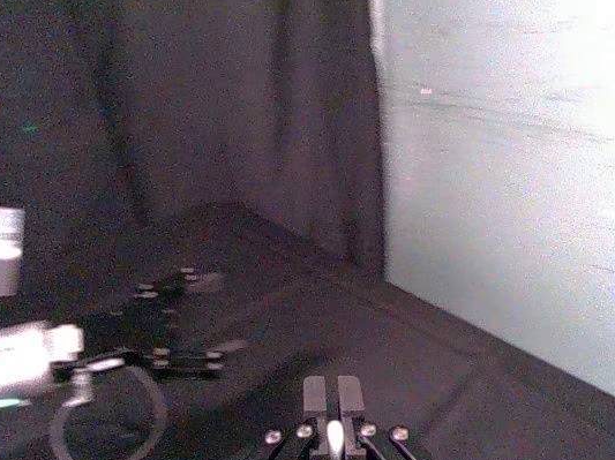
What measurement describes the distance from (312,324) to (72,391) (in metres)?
0.278

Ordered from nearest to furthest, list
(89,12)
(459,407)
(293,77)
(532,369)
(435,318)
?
(459,407) → (532,369) → (435,318) → (89,12) → (293,77)

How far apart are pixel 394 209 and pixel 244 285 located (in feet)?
1.463

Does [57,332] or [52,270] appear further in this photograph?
[52,270]

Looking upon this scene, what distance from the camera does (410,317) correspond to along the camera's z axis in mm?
547

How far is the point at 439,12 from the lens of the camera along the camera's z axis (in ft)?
2.375

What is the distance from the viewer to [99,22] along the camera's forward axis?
0.660 metres

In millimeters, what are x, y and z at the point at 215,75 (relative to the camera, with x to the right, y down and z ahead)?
(-161, -270, 782)

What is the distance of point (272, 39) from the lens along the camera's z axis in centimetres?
78.7

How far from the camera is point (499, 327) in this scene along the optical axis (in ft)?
2.877

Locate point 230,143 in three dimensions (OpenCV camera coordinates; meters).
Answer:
(-0.146, -0.164, 0.854)

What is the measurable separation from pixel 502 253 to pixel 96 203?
2.334 ft

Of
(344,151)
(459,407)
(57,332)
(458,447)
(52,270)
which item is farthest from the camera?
(344,151)

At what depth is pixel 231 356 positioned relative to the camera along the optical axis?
51.9 cm

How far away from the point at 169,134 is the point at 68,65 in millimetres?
190

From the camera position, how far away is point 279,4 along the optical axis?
2.504 feet

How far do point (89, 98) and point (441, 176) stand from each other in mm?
616

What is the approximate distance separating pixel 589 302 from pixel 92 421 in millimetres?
719

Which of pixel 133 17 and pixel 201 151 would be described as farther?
pixel 201 151

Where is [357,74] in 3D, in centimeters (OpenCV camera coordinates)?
(9.1, -28.6, 82.7)

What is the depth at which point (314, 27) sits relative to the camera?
793mm

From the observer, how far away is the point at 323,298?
59.7cm
